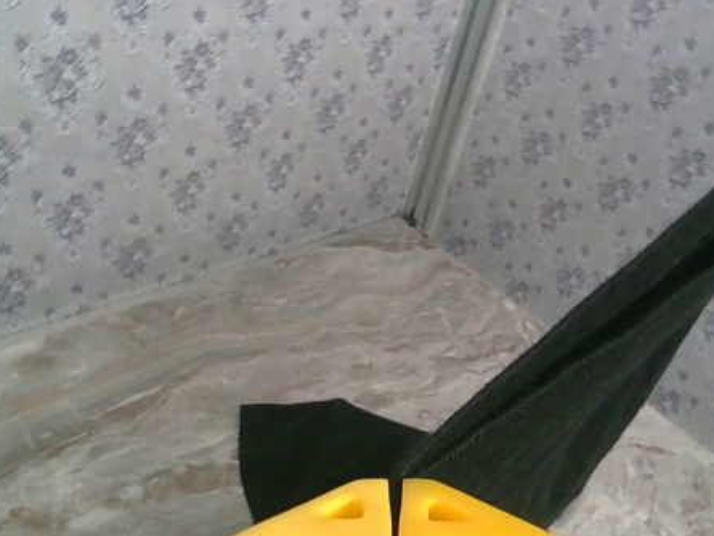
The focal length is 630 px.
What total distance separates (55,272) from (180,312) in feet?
0.396

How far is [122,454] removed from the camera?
0.502 metres

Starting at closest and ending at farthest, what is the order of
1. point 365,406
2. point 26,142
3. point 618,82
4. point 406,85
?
point 26,142, point 365,406, point 618,82, point 406,85

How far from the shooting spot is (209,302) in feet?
2.192

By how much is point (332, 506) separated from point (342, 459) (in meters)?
0.453

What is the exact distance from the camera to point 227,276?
0.707m

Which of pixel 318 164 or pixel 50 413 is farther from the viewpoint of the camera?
pixel 318 164

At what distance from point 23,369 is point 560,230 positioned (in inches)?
23.88

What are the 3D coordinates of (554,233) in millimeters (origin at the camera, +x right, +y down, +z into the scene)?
(251, -44, 790)

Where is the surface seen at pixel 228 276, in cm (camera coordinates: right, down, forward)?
(-14.2, 1.0, 70.7)

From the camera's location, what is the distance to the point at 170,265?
27.03 inches

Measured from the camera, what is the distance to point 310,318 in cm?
67.9

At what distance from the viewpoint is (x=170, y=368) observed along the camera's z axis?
58.4 centimetres

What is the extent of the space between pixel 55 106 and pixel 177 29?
0.119 m

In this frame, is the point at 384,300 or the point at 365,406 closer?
the point at 365,406

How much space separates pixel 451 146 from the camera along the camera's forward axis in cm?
86.2

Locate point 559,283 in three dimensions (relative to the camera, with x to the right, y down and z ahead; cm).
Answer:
(26.2, 2.0, 80.5)

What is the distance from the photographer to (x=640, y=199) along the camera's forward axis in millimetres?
695

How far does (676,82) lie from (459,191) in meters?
0.324

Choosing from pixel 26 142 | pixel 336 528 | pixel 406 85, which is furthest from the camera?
pixel 406 85

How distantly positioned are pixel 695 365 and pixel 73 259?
669 millimetres

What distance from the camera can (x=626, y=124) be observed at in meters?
0.685

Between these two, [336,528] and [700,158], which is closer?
[336,528]
